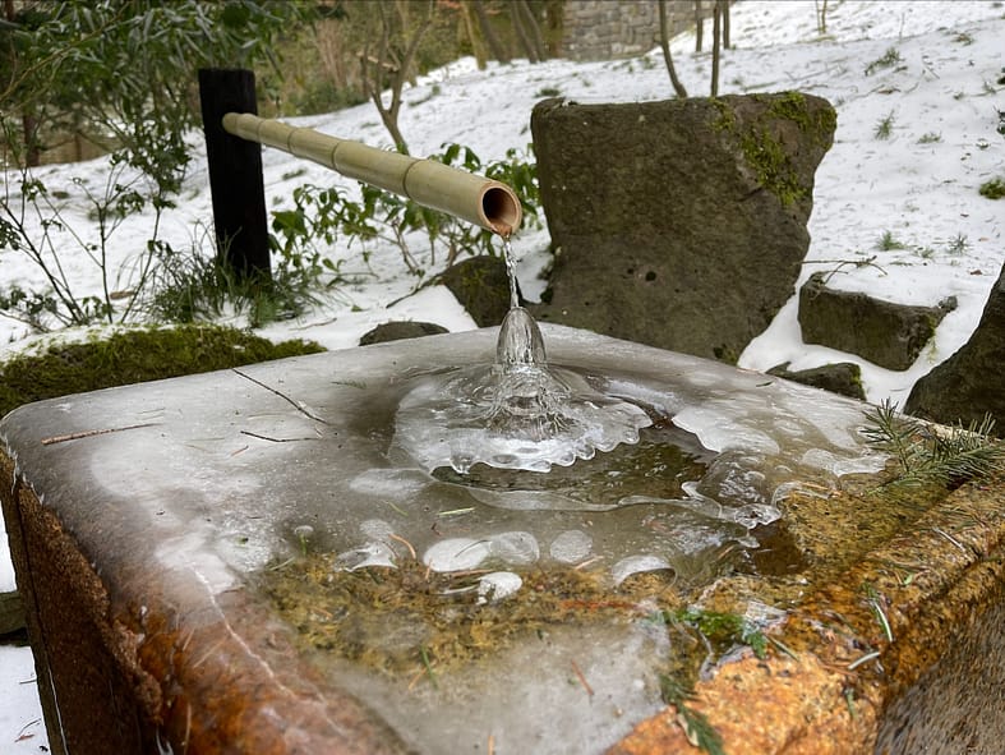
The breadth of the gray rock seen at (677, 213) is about 66 cm.
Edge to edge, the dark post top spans 11 cm.
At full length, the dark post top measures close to 45 cm.
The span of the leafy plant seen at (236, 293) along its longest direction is 44 cm.
